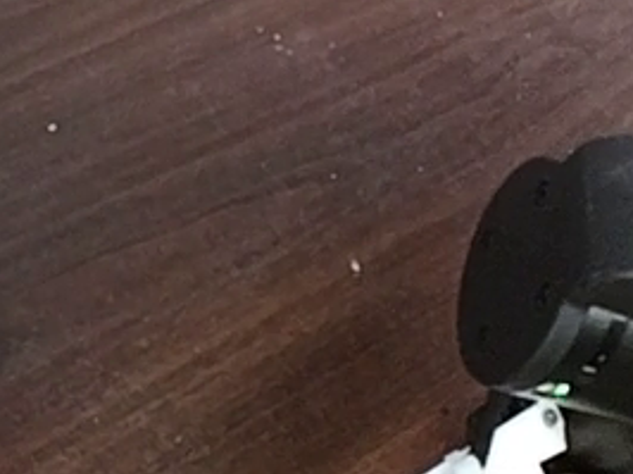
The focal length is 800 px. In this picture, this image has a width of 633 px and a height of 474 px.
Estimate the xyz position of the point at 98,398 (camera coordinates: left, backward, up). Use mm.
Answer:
(100, -354, -75)

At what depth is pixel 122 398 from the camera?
0.356 metres

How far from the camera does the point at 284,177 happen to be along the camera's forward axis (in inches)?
16.74

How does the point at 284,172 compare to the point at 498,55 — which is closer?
the point at 284,172

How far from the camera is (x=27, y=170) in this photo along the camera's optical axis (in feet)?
1.329

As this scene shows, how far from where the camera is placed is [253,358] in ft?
1.231

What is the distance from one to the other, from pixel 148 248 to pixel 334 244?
9.4 centimetres

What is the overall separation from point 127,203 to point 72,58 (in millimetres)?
106

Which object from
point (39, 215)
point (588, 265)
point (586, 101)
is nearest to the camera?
point (588, 265)

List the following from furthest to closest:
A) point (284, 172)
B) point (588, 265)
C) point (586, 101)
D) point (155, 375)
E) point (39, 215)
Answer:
1. point (586, 101)
2. point (284, 172)
3. point (39, 215)
4. point (155, 375)
5. point (588, 265)

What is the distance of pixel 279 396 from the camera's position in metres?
0.369

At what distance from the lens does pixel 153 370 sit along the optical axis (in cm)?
36.4

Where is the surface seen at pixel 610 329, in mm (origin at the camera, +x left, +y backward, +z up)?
(-65, -168, -19)

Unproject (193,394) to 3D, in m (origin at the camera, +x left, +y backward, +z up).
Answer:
(0.056, -0.362, -0.073)

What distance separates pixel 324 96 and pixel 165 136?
0.311 ft

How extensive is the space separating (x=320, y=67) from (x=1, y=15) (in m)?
0.198

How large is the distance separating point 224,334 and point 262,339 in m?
0.018

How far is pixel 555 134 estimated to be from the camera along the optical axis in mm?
469

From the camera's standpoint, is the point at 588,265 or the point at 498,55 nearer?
the point at 588,265

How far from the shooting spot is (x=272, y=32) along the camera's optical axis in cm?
47.4

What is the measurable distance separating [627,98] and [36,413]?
0.402 metres

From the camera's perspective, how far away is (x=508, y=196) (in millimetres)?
200
